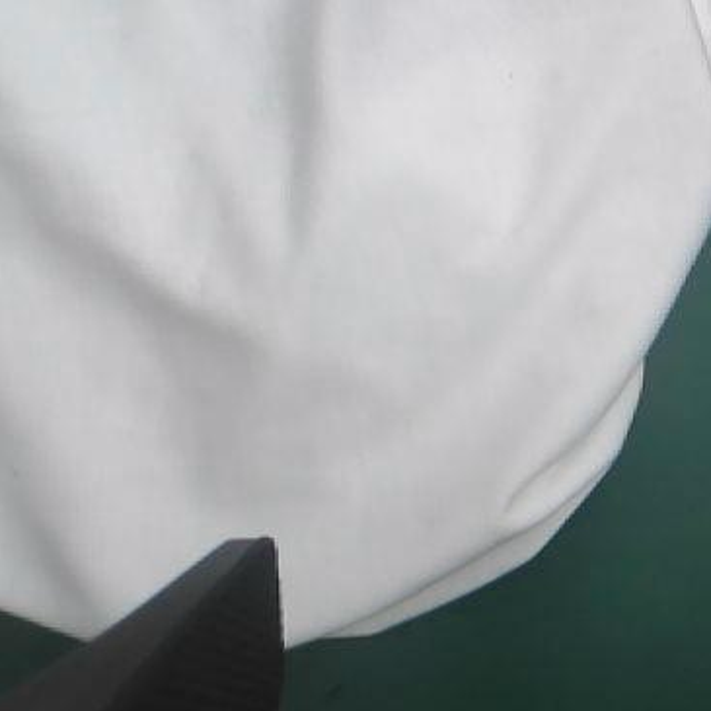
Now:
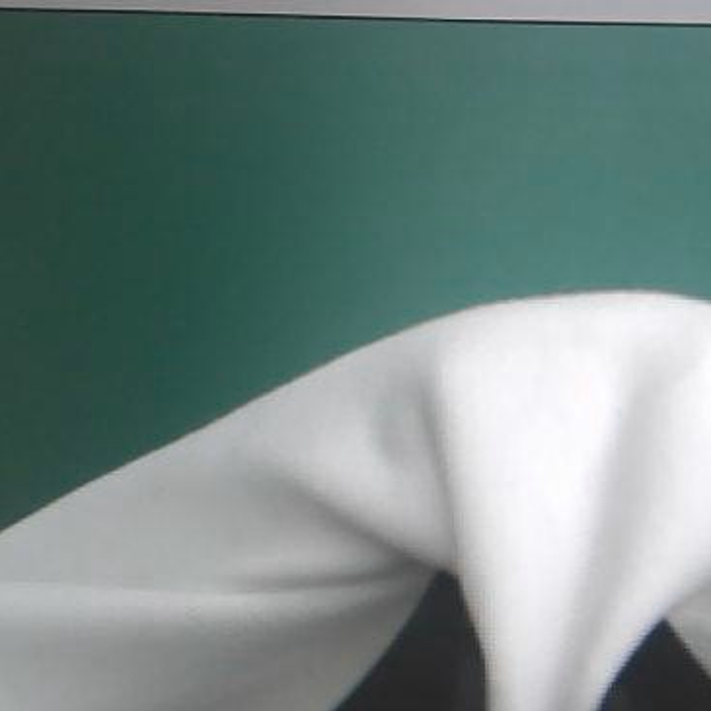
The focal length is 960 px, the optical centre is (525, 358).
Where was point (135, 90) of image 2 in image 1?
out of view
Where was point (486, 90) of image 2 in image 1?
out of view
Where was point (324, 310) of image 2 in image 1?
out of view
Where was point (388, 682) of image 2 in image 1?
on the gripper
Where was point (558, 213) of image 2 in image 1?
out of view
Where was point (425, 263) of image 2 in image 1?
out of view
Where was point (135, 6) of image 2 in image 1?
out of view
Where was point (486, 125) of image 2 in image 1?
out of view
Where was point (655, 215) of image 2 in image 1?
out of view
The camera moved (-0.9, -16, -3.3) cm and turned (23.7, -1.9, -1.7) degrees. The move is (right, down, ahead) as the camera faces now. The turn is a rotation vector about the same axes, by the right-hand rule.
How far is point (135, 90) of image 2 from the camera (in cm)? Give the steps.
Same point in image 1: out of view, so can't triangulate
Depth ≈ 44.7 cm
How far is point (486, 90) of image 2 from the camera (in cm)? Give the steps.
Same point in image 1: out of view, so can't triangulate
Depth ≈ 45.2 cm
